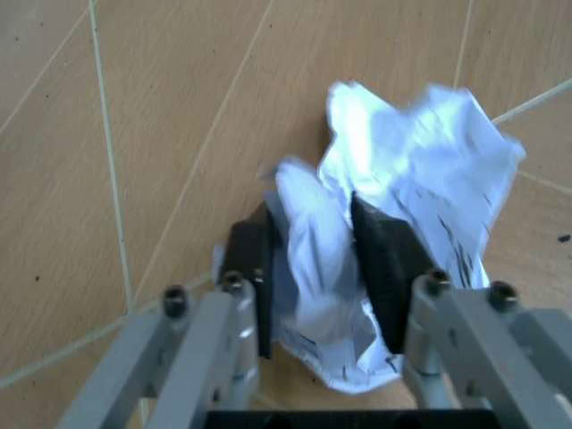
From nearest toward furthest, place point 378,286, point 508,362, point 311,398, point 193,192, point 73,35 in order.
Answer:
point 508,362 < point 378,286 < point 311,398 < point 193,192 < point 73,35

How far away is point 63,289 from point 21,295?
0.083ft

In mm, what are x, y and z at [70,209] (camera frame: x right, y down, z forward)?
(-141, -4, 189)

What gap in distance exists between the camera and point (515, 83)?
0.201m

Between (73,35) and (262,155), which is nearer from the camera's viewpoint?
(262,155)

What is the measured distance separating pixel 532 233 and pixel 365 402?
12.5 cm

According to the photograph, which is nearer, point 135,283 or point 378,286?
point 378,286

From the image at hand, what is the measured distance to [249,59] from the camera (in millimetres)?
220

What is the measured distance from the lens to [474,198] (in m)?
0.144

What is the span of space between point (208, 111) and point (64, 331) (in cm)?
13.5

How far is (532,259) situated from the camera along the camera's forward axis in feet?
0.536

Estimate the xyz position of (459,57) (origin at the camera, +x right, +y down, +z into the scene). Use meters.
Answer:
(0.129, -0.088, 0.211)

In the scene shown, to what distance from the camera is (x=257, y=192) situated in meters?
0.185

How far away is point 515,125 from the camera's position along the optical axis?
19.1 cm

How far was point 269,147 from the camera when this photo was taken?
0.195 metres

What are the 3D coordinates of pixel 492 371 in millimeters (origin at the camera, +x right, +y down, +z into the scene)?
(45, 25, 62)

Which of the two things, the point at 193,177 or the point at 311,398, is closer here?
the point at 311,398

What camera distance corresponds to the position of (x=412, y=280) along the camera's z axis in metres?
0.094

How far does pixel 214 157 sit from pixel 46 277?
0.382 ft

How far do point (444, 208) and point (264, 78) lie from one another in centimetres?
13.9

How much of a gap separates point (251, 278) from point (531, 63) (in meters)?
0.239

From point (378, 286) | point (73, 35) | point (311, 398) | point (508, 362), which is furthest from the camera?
point (73, 35)

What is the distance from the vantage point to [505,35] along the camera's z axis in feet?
0.707
